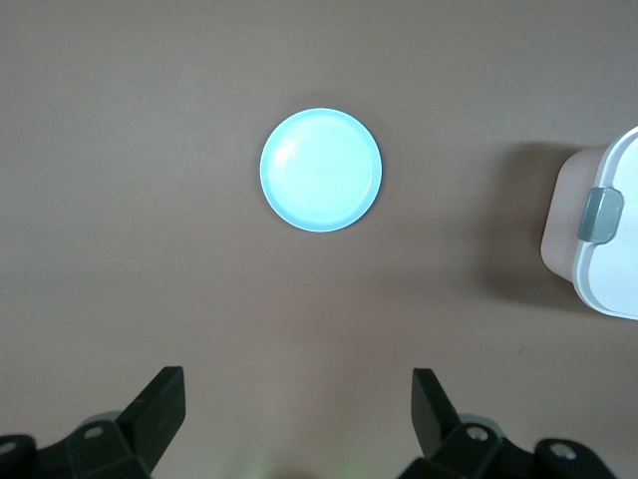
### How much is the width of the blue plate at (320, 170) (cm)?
18.4 cm.

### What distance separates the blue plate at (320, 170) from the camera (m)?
0.598 m.

